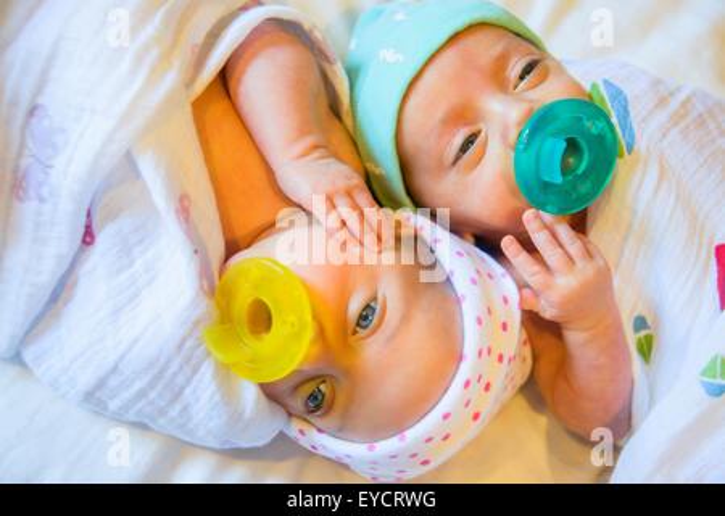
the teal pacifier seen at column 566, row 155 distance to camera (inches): 19.4
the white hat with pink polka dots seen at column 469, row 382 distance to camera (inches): 18.9
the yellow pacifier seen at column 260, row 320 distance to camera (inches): 19.1
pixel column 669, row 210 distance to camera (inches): 20.0
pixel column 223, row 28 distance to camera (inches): 20.9
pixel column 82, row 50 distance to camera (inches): 19.3
